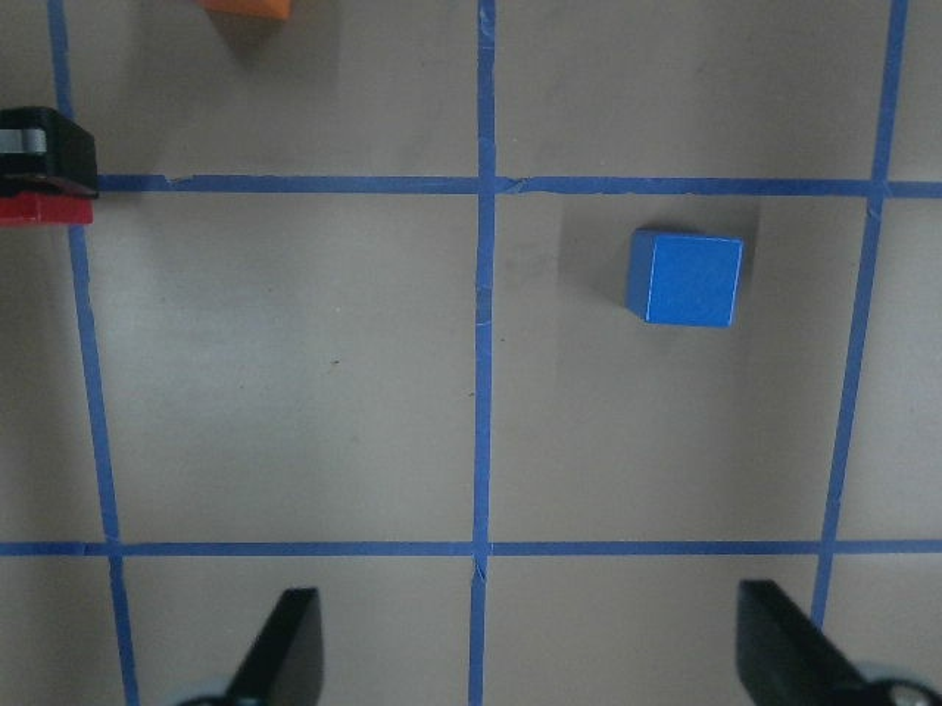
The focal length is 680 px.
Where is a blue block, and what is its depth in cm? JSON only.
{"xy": [682, 272], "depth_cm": 37.6}
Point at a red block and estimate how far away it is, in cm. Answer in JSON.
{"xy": [27, 209], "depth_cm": 33.7}
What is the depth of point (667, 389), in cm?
44.3
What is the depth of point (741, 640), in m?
0.14
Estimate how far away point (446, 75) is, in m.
0.40
